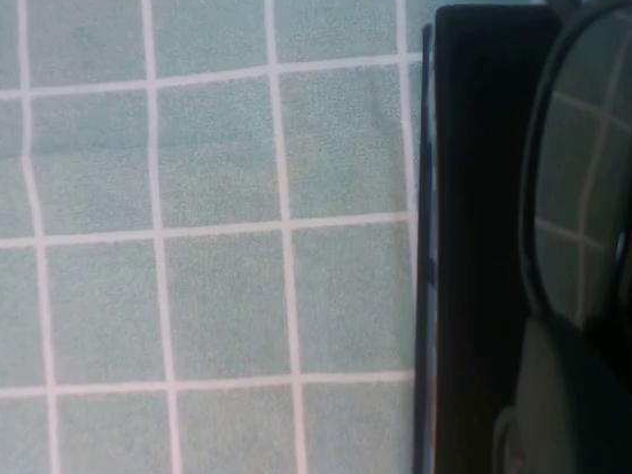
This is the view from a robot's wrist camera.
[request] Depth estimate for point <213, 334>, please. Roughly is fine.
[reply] About 21 centimetres
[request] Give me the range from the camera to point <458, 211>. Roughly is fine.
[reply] About 18 centimetres
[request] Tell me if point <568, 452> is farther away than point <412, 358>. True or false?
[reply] False
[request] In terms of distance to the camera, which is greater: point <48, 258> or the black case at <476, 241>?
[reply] Point <48, 258>
